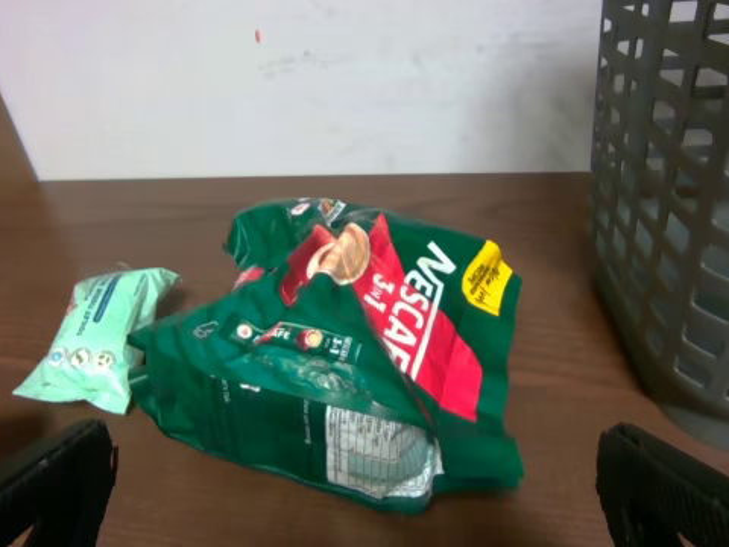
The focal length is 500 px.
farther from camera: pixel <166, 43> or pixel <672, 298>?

pixel <166, 43>

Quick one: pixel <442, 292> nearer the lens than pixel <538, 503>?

nope

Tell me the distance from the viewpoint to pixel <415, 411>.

approximately 0.232 meters

